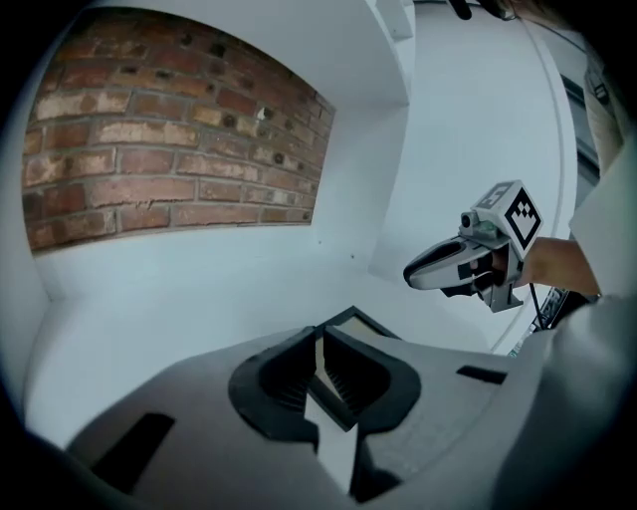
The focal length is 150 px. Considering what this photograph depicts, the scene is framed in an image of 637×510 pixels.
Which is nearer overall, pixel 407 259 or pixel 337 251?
pixel 407 259

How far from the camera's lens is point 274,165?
0.416 metres

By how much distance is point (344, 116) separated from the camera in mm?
391

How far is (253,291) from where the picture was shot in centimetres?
26.0

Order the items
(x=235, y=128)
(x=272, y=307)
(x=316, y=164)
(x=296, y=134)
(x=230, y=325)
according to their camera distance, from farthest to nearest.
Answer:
(x=316, y=164)
(x=296, y=134)
(x=235, y=128)
(x=272, y=307)
(x=230, y=325)

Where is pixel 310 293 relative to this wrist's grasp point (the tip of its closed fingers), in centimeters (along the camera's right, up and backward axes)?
(-3.0, -2.6, -19.1)

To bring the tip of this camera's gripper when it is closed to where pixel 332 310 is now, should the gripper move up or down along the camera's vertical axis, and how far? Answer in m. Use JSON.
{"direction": "down", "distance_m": 0.051}

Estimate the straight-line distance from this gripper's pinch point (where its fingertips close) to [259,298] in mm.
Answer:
181

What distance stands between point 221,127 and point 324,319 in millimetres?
475

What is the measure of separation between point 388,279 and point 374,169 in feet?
1.058

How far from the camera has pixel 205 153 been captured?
0.844ft

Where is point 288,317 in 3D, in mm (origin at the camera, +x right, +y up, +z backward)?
(-52, -101, -228)

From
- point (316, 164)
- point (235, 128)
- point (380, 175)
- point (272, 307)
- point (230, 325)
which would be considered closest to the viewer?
point (230, 325)

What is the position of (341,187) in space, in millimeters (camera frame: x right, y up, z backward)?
(66, 211, -453)

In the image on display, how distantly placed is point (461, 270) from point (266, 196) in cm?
49.3

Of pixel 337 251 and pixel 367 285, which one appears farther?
pixel 337 251

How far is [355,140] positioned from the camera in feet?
1.292

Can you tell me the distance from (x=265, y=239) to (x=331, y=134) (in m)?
0.412

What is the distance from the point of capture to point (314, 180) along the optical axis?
0.581 m

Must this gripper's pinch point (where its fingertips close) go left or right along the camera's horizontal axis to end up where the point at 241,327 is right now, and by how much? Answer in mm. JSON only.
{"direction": "left", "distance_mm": 118}

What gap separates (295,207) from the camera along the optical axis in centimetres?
55.8

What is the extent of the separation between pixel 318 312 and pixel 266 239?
9.61 inches

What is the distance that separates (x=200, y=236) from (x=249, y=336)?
22.5cm

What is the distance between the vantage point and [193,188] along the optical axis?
0.888ft

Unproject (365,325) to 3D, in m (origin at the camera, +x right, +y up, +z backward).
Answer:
(0.079, -0.125, -0.246)

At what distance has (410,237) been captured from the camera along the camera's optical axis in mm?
374

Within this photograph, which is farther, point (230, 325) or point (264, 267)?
point (264, 267)
